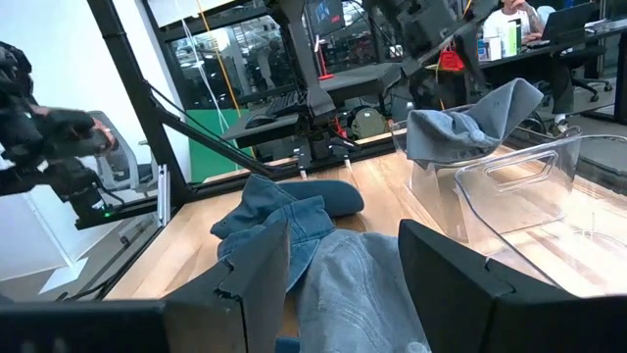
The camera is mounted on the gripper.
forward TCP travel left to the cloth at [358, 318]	4.1in.
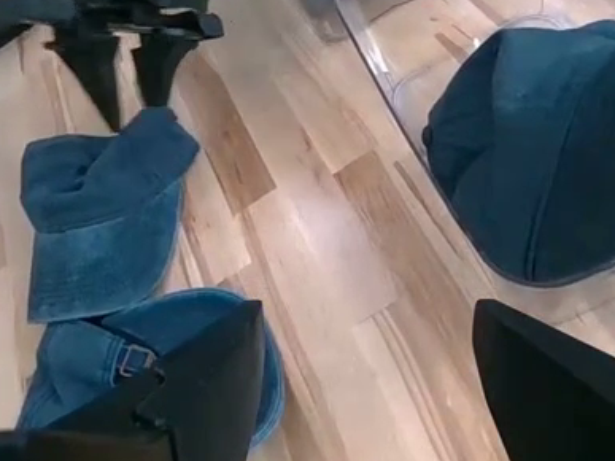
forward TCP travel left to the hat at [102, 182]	12.0in.
